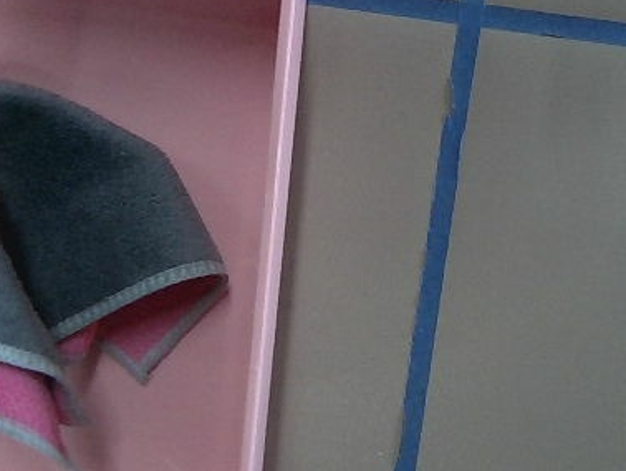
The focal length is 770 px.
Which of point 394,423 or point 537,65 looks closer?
point 537,65

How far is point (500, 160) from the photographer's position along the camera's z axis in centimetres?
34.1

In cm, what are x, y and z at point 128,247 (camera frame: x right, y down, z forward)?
(-7.8, 0.5, 33.3)

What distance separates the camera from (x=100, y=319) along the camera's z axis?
36.4cm

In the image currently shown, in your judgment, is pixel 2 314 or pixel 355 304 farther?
pixel 355 304

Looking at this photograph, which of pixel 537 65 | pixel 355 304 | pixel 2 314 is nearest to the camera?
pixel 2 314

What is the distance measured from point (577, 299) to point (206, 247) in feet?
0.555

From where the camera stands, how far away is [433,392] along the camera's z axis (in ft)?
1.173

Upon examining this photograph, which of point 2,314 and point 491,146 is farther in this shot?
point 491,146

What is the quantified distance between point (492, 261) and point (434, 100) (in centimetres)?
7.8

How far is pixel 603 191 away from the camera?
1.112ft

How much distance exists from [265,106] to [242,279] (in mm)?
80

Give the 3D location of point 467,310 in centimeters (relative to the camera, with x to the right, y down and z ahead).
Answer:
(7.1, 3.5, 35.1)

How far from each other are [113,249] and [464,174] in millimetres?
157

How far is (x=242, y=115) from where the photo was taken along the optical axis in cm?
34.7

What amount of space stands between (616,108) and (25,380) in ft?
0.878

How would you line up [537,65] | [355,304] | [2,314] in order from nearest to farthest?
[2,314] < [537,65] < [355,304]

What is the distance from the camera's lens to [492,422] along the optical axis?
1.171 feet

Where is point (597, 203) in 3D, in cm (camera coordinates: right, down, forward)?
(12.9, -1.5, 34.0)

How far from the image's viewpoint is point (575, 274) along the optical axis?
13.58 inches

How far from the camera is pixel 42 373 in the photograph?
0.981 ft

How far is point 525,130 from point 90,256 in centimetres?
19.9

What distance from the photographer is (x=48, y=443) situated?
0.290m
